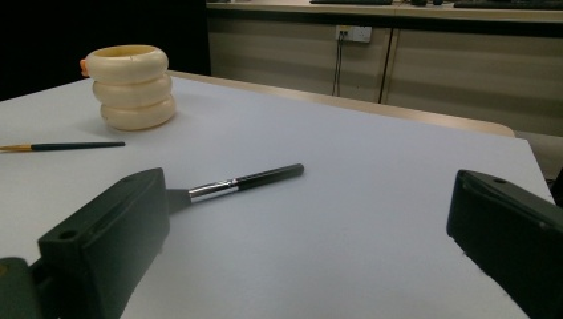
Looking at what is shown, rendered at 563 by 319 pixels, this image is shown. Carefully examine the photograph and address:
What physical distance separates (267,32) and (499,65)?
1112 mm

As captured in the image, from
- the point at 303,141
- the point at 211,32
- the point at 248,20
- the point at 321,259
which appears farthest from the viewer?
the point at 211,32

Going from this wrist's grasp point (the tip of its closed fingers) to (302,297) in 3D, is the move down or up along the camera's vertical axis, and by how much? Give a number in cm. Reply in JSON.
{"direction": "down", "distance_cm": 8.2}

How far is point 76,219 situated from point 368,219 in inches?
8.89

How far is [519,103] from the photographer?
127.8cm

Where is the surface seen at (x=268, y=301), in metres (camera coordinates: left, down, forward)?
(0.008, 0.092, 0.187)

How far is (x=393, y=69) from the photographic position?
1.418 metres

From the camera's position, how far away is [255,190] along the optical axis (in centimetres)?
28.5

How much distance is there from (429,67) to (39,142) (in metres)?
1.471

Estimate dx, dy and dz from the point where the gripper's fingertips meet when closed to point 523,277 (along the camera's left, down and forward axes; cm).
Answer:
(-4.3, 1.7, -5.1)

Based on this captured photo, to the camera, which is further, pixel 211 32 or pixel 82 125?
pixel 211 32

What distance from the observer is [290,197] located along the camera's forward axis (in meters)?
0.275

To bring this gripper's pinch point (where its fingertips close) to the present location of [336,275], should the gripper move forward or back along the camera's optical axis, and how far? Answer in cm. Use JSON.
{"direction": "forward", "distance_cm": 9.0}

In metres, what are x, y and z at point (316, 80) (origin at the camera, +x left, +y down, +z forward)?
(-0.199, -0.436, 1.583)

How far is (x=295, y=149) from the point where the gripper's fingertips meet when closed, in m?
0.242

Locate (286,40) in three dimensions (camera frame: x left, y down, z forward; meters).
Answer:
(-0.031, -0.640, 1.544)

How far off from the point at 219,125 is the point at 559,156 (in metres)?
1.836

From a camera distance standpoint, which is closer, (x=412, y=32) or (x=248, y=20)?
(x=412, y=32)

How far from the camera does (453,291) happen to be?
7.49 inches

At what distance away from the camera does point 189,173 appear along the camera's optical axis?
311 mm

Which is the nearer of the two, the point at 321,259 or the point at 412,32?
the point at 321,259

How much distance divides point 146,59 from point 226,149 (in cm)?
15.6

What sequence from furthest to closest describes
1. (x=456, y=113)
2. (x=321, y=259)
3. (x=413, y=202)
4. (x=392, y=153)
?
(x=456, y=113) → (x=392, y=153) → (x=413, y=202) → (x=321, y=259)

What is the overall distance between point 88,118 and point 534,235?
517 millimetres

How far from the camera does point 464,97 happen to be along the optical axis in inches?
53.34

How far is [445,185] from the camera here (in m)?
0.288

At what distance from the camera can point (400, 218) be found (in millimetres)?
249
